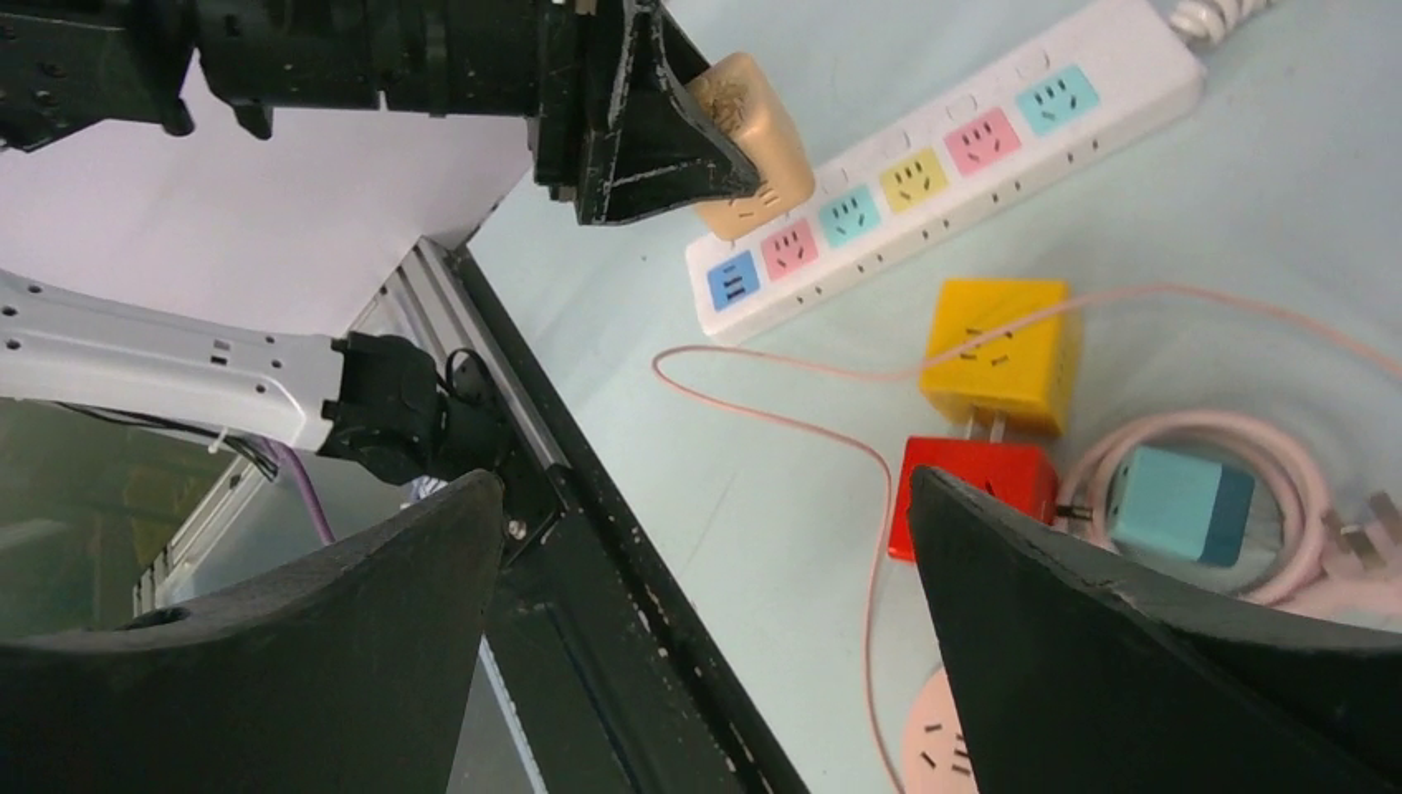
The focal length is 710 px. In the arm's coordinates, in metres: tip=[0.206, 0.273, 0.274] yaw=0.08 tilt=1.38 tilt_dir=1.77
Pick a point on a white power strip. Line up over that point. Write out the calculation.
White power strip: at (1096, 81)
Where the gripper would land: (988, 635)
Gap right in the image: about 0.114 m
Gap up in the image: about 0.266 m
Image right, in the arm's axes = (cos(yaw), sin(yaw)) = (cos(0.08), sin(0.08)) = (0.997, 0.080)
Image up, in the arm's axes = (-sin(yaw), cos(yaw)) = (-0.080, 0.997)
Move = gap right * image right + gap up * image up = 0.114 * (0.997, 0.080) + 0.266 * (-0.080, 0.997) = (0.092, 0.274) m
Goal = tip + move = (0.206, 0.273) + (0.092, 0.274) = (0.298, 0.547) m
Length of the move = sqrt(0.092^2 + 0.274^2) = 0.289 m
Lined up before the move (within 0.02 m)? 0.289 >= 0.02, so no
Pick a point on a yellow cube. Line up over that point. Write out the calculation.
Yellow cube: at (1009, 379)
Where the gripper would land: (988, 635)
Gap right in the image: about 0.041 m
Gap up in the image: about 0.099 m
Image right, in the arm's axes = (cos(yaw), sin(yaw)) = (cos(0.08), sin(0.08)) = (0.997, 0.080)
Image up, in the arm's axes = (-sin(yaw), cos(yaw)) = (-0.080, 0.997)
Move = gap right * image right + gap up * image up = 0.041 * (0.997, 0.080) + 0.099 * (-0.080, 0.997) = (0.033, 0.102) m
Goal = tip + move = (0.206, 0.273) + (0.033, 0.102) = (0.239, 0.375) m
Length of the move = sqrt(0.033^2 + 0.102^2) = 0.107 m
Lined up before the move (within 0.02 m)? 0.107 >= 0.02, so no
